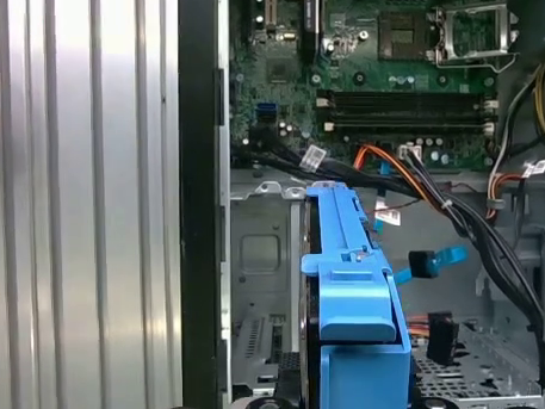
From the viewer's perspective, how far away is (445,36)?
0.40 metres

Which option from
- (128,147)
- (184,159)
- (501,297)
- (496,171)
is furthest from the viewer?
(128,147)

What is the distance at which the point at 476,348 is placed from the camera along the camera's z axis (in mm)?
379

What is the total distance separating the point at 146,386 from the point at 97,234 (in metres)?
0.15

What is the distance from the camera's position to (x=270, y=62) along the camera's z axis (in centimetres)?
41.2

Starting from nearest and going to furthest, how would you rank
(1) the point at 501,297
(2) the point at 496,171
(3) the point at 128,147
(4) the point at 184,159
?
(4) the point at 184,159 → (1) the point at 501,297 → (2) the point at 496,171 → (3) the point at 128,147

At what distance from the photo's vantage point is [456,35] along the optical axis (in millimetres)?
406

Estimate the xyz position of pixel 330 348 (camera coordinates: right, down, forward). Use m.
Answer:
(0.013, 0.032, 0.105)

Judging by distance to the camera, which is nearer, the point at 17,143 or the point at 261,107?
the point at 261,107

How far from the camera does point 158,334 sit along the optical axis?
0.45 metres

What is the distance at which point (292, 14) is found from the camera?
1.341 feet

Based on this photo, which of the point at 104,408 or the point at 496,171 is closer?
the point at 496,171

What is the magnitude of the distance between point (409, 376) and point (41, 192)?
0.42m

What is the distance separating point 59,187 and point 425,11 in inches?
14.39

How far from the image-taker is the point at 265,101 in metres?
0.41

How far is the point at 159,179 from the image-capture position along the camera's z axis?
1.449 ft

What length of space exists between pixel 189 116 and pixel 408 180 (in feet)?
0.61

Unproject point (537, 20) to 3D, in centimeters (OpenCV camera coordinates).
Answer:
(20.9, -14.5, 35.1)

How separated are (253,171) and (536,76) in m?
0.26

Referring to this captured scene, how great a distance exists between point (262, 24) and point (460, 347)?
1.053ft

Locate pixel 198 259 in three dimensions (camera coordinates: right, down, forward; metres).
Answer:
(-0.040, 0.030, 0.264)

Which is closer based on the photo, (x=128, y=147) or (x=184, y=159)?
(x=184, y=159)

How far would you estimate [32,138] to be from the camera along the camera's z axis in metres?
0.44
